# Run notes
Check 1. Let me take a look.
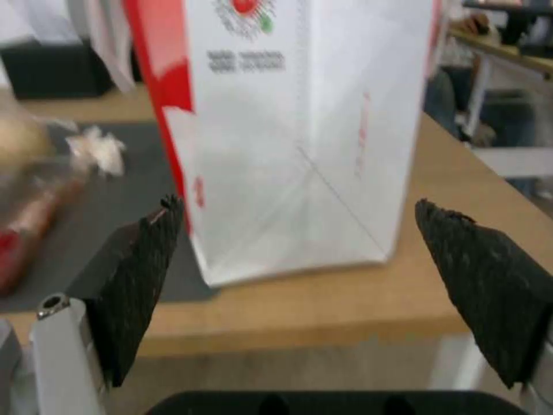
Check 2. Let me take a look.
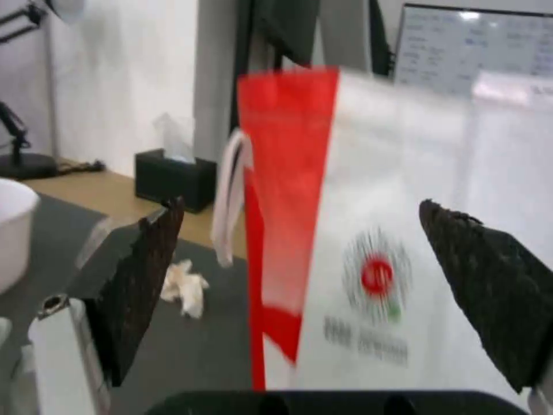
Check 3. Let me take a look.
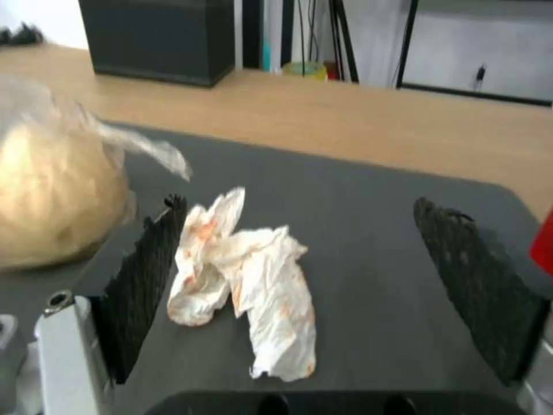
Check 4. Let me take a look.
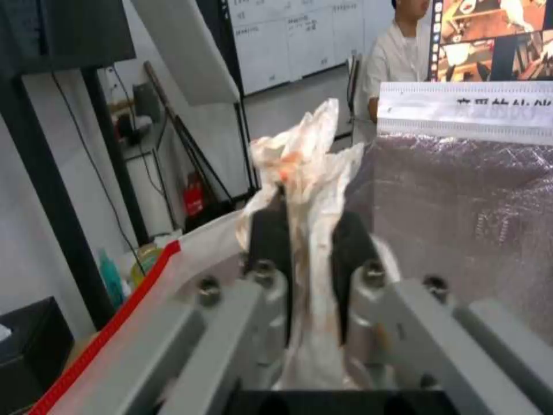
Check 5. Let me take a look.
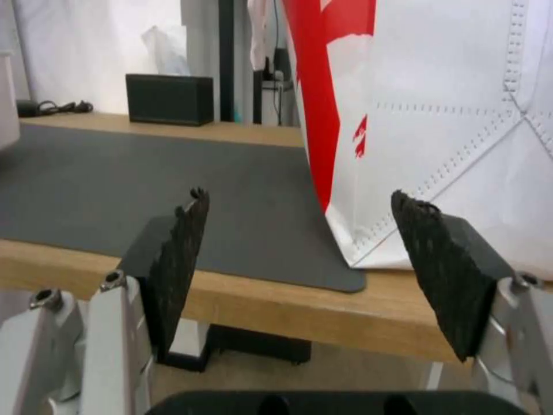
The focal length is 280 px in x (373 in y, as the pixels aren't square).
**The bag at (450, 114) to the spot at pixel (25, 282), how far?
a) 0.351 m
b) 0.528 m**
a) 0.351 m

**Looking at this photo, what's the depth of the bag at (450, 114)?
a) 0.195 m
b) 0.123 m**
a) 0.195 m

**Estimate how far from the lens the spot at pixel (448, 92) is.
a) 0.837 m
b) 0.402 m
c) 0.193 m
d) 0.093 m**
c) 0.193 m

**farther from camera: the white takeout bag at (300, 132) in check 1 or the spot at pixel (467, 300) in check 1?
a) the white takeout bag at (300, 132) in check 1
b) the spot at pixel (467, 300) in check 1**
a) the white takeout bag at (300, 132) in check 1

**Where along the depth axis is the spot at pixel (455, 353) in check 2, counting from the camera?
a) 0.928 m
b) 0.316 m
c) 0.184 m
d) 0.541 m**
c) 0.184 m

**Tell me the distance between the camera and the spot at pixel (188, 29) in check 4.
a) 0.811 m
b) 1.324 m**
b) 1.324 m

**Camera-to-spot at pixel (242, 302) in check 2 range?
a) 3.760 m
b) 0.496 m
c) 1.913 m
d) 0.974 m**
b) 0.496 m

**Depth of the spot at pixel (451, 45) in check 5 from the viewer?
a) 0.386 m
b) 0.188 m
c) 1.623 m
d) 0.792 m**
b) 0.188 m

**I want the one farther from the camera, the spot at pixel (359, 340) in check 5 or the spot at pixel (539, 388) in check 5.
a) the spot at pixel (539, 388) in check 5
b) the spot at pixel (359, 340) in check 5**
b) the spot at pixel (359, 340) in check 5

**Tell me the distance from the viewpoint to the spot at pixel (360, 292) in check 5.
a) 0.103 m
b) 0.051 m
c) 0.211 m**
c) 0.211 m

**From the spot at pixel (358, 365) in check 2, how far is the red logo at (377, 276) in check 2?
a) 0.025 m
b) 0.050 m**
b) 0.050 m

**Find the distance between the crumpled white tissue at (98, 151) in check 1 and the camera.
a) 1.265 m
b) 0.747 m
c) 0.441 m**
c) 0.441 m

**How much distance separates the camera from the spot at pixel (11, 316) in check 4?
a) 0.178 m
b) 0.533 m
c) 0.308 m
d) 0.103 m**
b) 0.533 m

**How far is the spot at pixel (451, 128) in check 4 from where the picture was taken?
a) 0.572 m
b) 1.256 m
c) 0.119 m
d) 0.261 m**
d) 0.261 m

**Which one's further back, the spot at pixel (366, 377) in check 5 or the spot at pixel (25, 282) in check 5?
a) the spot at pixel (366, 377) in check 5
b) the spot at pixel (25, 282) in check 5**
a) the spot at pixel (366, 377) in check 5

